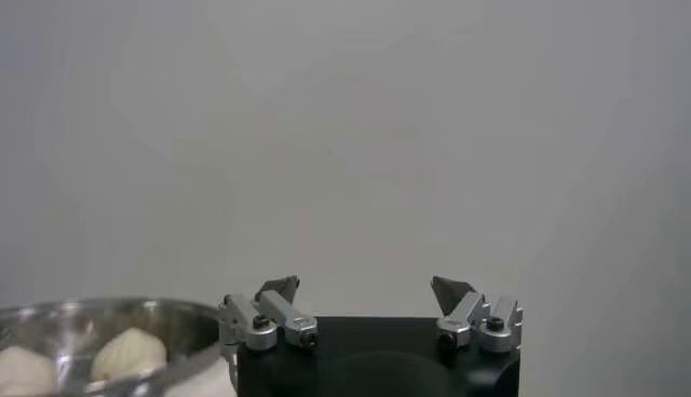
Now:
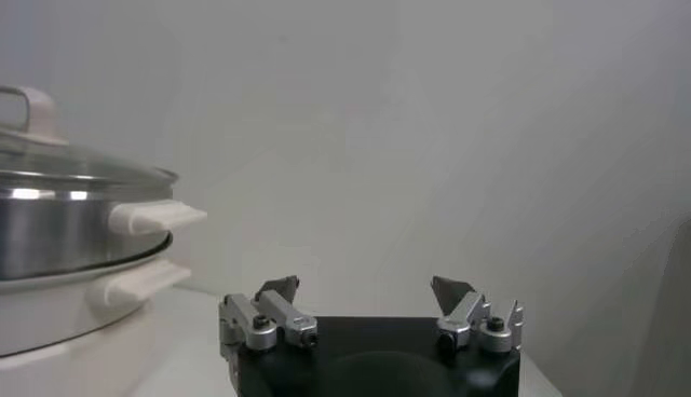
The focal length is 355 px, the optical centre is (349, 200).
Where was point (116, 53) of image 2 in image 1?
[183, 192]
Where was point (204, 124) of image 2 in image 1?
[260, 252]
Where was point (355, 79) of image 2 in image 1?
[405, 194]
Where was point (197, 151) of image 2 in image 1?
[254, 279]
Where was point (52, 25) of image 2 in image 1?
[135, 175]
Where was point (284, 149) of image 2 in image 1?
[338, 272]
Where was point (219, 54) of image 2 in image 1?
[271, 184]
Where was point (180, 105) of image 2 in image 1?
[238, 235]
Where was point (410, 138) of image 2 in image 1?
[472, 251]
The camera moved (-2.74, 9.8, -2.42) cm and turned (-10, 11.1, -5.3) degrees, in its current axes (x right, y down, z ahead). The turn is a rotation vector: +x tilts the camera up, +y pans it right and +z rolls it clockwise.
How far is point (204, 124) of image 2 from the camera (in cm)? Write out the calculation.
Match in image 1: (260, 252)
Lens distortion: small
Without the rotation = (260, 252) rotated by (10, -11.1, 5.3) degrees = (181, 179)
Disparity in y = 179 - 124 = 55 px
Pixels from centre = 179 - 200 = -21 px
Depth = (focal length * move down - pixels from centre * move ahead) / disparity = (355 * 9.8 - (-21) * (-2.42)) / 55 = (3479 - 50.82) / 55 = 3428.18 / 55 = 62.3 cm
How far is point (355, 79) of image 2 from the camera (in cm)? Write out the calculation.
Match in image 1: (405, 194)
Lens distortion: small
Without the rotation = (405, 194) rotated by (10, -11.1, 5.3) degrees = (339, 134)
Disparity in y = 134 - 79 = 55 px
Pixels from centre = 134 - 200 = -66 px
Depth = (focal length * move down - pixels from centre * move ahead) / disparity = (355 * 9.8 - (-66) * (-2.42)) / 55 = (3479 - 159.72) / 55 = 3319.28 / 55 = 60.4 cm
